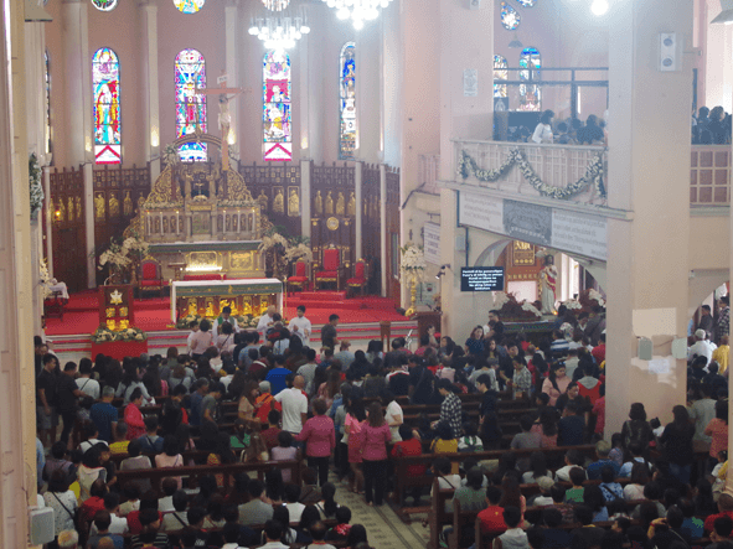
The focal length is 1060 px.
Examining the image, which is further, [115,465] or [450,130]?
[450,130]

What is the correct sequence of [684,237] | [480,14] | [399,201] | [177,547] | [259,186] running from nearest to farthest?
[177,547]
[684,237]
[480,14]
[399,201]
[259,186]

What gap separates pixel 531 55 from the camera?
2640 centimetres

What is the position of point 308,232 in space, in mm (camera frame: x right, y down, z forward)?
(-1479, -1069, 26928)

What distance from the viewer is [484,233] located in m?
18.3

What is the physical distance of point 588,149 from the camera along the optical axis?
1357 cm

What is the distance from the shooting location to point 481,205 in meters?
17.7

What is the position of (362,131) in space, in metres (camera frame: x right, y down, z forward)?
(-0.09, -3.44, 25.64)

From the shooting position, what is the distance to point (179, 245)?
24371mm

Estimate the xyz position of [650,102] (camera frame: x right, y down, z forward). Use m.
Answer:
(3.29, -2.00, 12.41)

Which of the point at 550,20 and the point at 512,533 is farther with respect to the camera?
the point at 550,20

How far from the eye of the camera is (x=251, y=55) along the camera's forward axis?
27.4 meters

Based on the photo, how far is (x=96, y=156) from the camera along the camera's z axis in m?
26.7

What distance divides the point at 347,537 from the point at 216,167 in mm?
18643

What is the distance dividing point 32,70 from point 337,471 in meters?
13.1

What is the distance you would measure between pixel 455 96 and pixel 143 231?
9.23 meters

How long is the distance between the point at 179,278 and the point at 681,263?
1413 cm

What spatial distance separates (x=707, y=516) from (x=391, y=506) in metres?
3.67

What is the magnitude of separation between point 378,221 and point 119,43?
8.19 meters

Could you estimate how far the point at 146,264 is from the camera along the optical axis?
24.3m

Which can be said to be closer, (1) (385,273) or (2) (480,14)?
(2) (480,14)

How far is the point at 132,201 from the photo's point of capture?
26.8 meters

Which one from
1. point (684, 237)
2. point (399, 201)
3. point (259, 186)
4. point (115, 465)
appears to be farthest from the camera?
point (259, 186)
